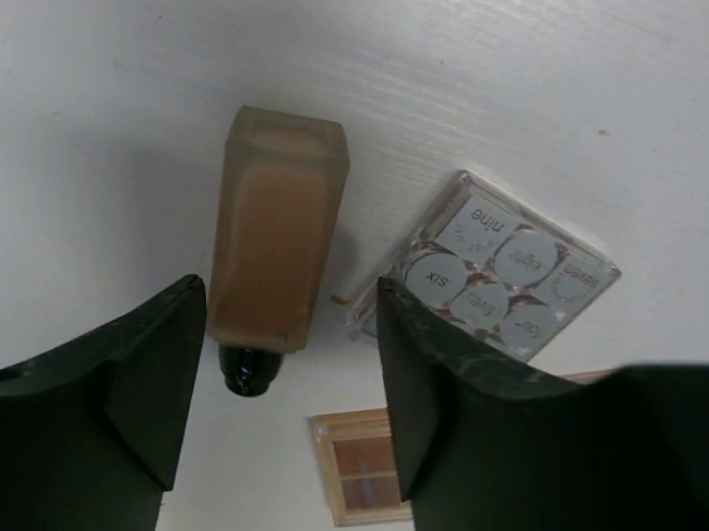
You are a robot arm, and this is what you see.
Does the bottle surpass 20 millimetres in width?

Yes

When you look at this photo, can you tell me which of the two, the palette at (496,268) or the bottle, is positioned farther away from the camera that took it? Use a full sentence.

Between the bottle and the palette at (496,268), the one that lies farther from the camera is the palette.

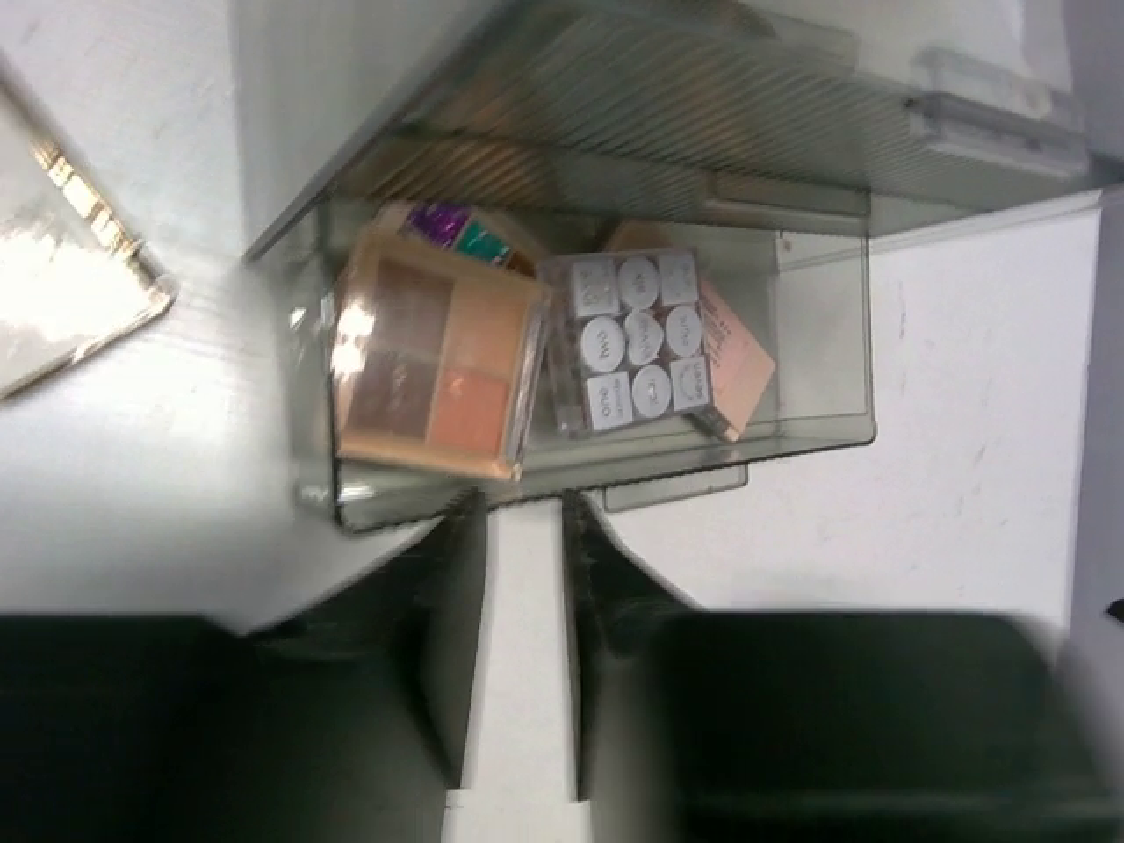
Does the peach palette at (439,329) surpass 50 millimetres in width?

Yes

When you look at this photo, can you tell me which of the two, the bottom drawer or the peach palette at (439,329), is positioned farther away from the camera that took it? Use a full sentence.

Between the peach palette at (439,329) and the bottom drawer, the one that lies farther from the camera is the bottom drawer.

